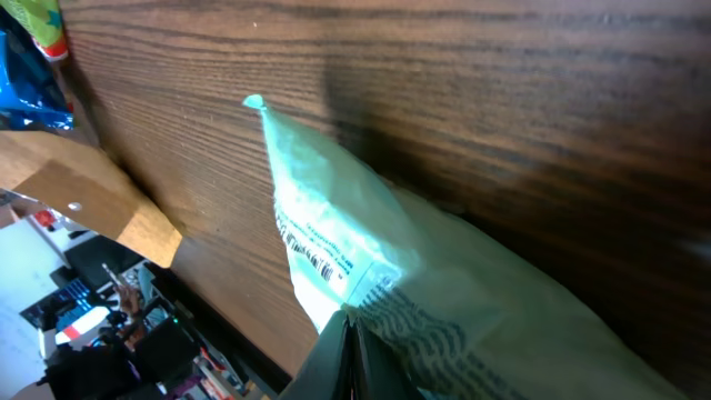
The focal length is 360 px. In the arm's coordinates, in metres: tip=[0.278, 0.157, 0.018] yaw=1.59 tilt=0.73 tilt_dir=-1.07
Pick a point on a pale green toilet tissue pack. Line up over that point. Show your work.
Pale green toilet tissue pack: pixel (494, 338)
Going straight down, the gripper lands at: (414, 256)
Gap right in the picture ≈ 0.031 m
Gap up in the picture ≈ 0.028 m, ignoring height (the point only appears below the landing spot because of the viewpoint)
Picture right, in the arm's axes = (cos(yaw), sin(yaw)) = (cos(1.59), sin(1.59)) = (-0.019, 1.000)
Picture up, in the arm's axes = (-sin(yaw), cos(yaw)) = (-1.000, -0.019)
Move = gap right × picture right + gap up × picture up = 0.031 × (-0.019, 1.000) + 0.028 × (-1.000, -0.019) = (-0.029, 0.030) m
New position = tip + move = (0.278, 0.157) + (-0.029, 0.030) = (0.249, 0.187) m
Length of the move = √((-0.029)² + 0.030²) = 0.042 m
Lined up before the move (within 0.02 m)? 0.042 ≥ 0.02, so no
